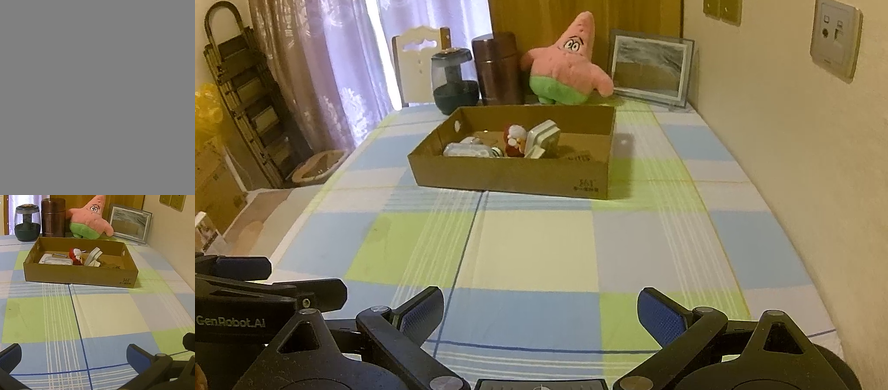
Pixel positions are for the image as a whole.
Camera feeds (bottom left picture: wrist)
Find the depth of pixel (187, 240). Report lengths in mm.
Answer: 579
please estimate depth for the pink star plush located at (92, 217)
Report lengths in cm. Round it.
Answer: 69
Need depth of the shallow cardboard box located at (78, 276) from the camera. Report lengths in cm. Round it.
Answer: 47
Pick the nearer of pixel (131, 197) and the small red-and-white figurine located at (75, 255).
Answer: small red-and-white figurine located at (75, 255)
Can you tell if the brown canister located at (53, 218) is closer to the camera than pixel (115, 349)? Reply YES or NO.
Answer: NO
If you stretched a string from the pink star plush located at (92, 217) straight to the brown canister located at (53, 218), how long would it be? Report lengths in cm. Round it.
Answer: 17
